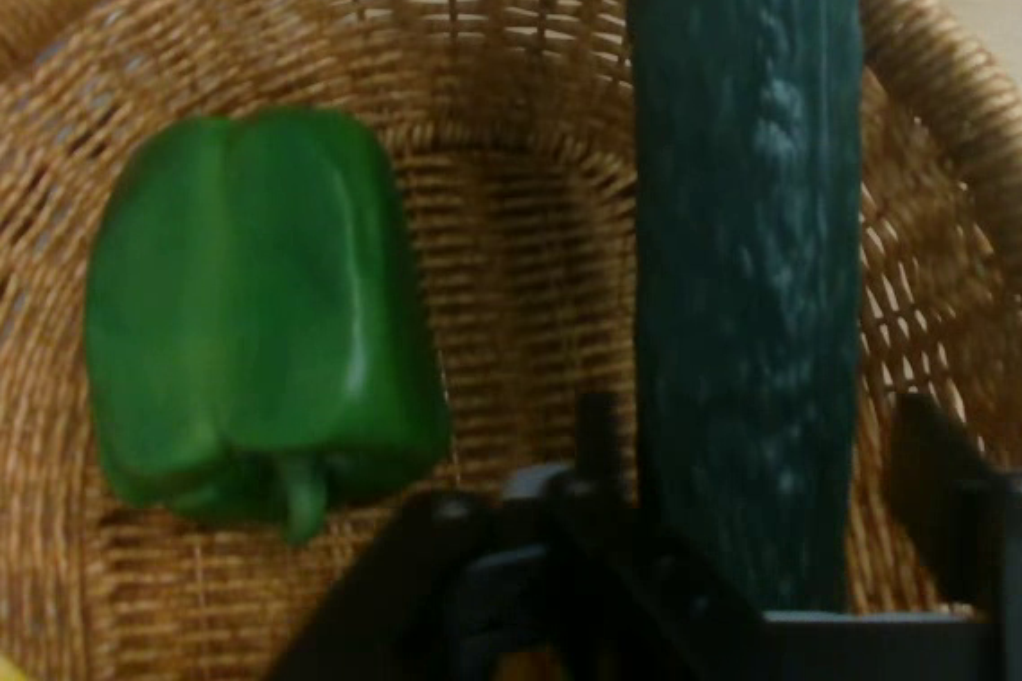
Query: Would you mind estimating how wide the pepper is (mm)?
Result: 67 millimetres
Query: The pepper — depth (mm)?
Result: 211 millimetres
